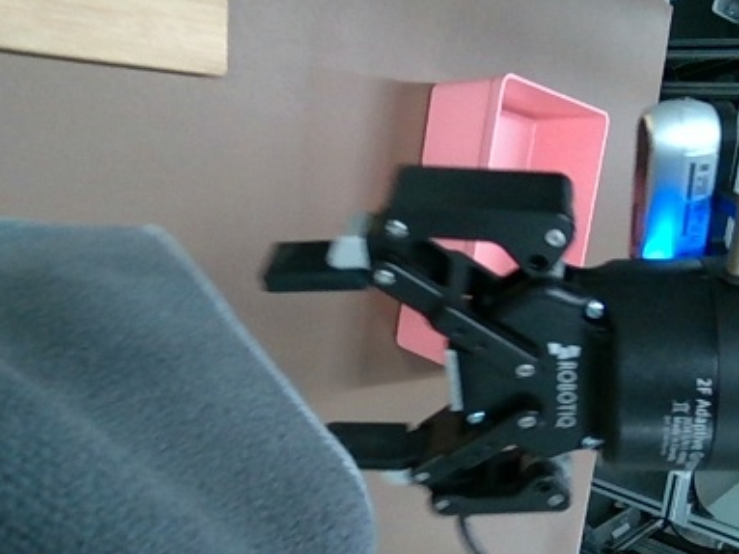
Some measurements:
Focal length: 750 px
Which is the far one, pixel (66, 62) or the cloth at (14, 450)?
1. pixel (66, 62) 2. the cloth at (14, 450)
1
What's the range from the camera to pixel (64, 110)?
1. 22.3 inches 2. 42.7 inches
1
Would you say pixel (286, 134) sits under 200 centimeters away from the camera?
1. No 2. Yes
2
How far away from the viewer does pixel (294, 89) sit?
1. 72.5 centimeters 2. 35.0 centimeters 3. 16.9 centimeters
1
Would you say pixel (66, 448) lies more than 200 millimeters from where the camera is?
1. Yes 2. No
2
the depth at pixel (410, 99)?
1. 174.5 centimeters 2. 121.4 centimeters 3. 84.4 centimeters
3
